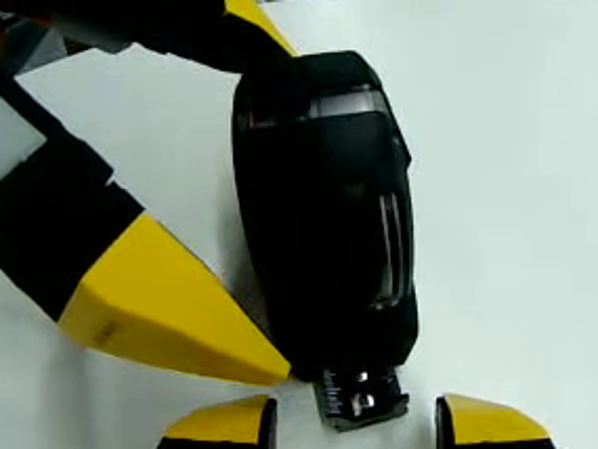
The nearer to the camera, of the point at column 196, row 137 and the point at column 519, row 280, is the point at column 519, row 280.
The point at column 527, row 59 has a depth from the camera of 251 millimeters.
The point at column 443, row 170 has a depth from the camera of 202 millimeters.
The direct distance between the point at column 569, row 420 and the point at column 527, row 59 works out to 228 millimeters.
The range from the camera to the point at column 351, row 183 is 105 millimeters.
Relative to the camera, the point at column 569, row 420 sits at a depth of 125 millimeters.
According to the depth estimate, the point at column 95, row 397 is 155 millimeters from the camera.
